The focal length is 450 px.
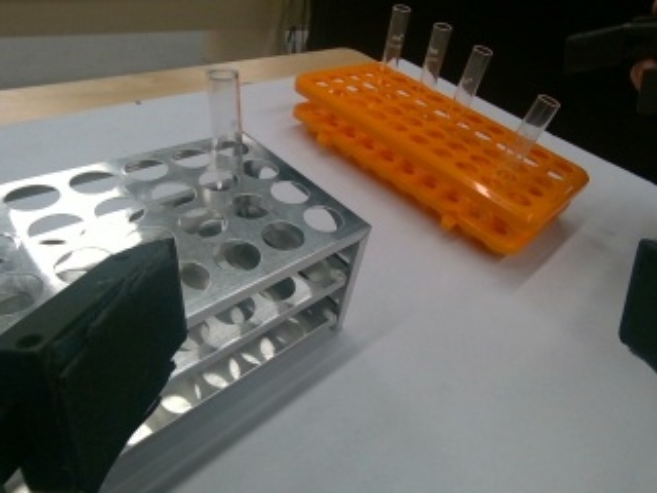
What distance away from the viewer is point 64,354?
59 millimetres

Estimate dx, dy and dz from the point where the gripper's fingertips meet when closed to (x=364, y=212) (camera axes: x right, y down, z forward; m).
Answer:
(0.012, -0.028, 0.233)

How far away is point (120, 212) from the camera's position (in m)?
0.19

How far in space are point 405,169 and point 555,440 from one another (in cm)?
22.2

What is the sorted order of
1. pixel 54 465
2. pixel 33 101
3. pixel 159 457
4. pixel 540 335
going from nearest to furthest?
pixel 54 465 → pixel 159 457 → pixel 540 335 → pixel 33 101

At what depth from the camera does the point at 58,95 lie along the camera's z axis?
43.6 centimetres

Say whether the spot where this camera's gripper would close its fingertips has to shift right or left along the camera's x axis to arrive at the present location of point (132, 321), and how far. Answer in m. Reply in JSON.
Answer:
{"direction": "left", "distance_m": 0.047}

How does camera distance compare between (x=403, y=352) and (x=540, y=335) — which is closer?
(x=403, y=352)

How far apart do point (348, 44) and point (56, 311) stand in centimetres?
152.8

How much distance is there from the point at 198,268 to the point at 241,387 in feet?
0.25

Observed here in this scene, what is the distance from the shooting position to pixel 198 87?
504 millimetres

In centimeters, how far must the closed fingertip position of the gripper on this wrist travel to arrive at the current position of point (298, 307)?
10.5

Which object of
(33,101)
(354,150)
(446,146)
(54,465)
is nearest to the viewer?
(54,465)

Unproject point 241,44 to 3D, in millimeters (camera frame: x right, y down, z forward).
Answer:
(-339, -794, 1767)

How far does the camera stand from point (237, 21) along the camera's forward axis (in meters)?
1.68

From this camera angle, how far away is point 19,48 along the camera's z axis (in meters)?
1.72

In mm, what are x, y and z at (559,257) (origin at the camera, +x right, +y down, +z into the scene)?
(184, 9, 342)

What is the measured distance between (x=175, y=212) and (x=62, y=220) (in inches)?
1.61

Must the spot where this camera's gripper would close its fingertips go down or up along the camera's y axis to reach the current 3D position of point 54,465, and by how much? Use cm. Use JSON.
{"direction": "down", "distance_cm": 2.7}

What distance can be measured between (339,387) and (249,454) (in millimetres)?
54

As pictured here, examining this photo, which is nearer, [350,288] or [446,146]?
[350,288]

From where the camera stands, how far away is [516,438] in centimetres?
21.9

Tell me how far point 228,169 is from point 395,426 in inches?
5.88

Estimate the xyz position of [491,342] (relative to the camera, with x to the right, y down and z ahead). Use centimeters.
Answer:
(9.9, 5.8, 26.5)

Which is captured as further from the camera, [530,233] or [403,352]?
[530,233]

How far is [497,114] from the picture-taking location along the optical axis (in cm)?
54.3

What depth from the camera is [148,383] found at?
3.04 inches
